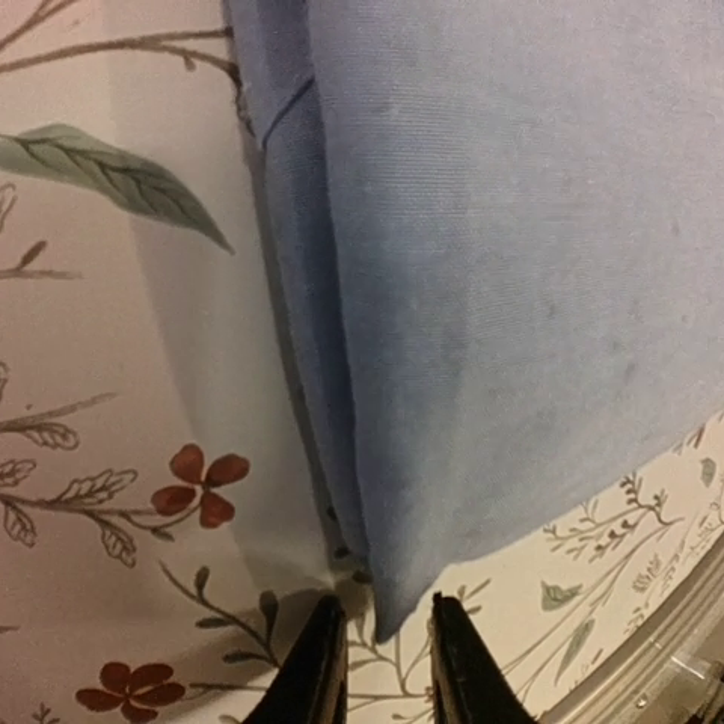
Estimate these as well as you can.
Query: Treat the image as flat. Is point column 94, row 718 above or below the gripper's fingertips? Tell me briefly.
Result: In the image, point column 94, row 718 is below the gripper's fingertips.
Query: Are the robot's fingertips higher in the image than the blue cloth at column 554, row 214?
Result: No.
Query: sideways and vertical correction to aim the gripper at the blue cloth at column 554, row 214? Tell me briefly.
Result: Shift 1.2 in right and 2.8 in up.
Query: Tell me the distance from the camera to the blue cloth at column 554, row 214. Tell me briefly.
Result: I'd say 3.5 in.
